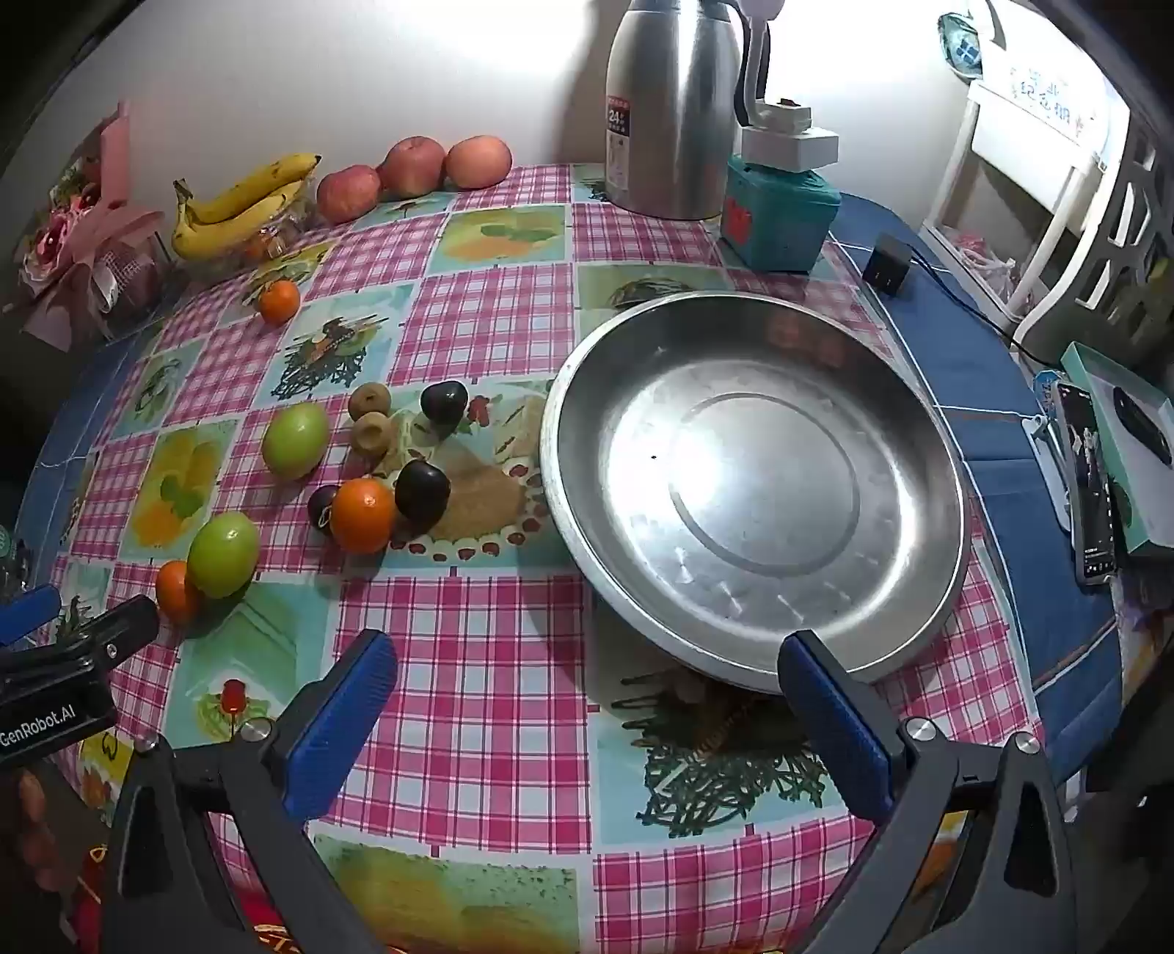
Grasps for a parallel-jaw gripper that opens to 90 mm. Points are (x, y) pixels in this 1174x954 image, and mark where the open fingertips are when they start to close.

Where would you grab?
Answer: [[271, 514], [340, 393]]

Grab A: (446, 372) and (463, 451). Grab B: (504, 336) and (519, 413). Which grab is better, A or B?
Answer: A

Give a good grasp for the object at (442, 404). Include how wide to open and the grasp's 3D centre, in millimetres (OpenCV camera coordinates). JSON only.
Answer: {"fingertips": [[409, 411], [489, 406]], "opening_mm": 49, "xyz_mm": [-79, -55, 246]}

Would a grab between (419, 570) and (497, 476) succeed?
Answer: No

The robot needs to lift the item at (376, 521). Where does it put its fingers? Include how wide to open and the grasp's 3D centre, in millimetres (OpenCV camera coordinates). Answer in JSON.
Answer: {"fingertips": [[321, 548], [431, 500]], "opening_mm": 66, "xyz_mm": [-106, 10, 209]}

